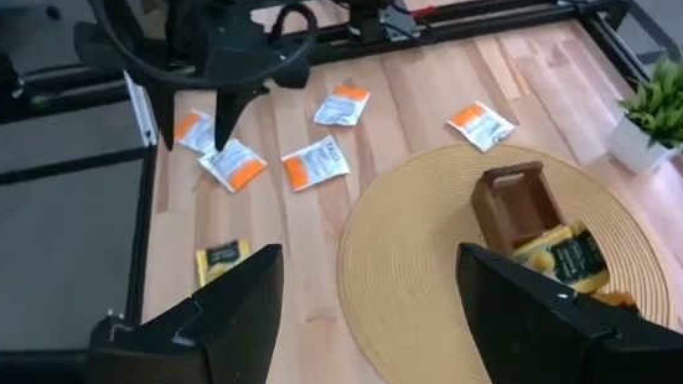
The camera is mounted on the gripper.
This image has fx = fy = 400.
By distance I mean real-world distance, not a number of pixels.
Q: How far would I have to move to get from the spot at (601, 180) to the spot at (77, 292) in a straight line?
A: about 155.4 centimeters
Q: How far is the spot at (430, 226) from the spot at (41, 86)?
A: about 69.0 centimeters
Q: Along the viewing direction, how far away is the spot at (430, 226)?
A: about 50.8 centimeters
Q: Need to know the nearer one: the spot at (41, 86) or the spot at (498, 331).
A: the spot at (498, 331)
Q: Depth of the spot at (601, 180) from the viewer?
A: about 52.4 centimeters
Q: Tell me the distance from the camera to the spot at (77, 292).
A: about 137.3 centimeters
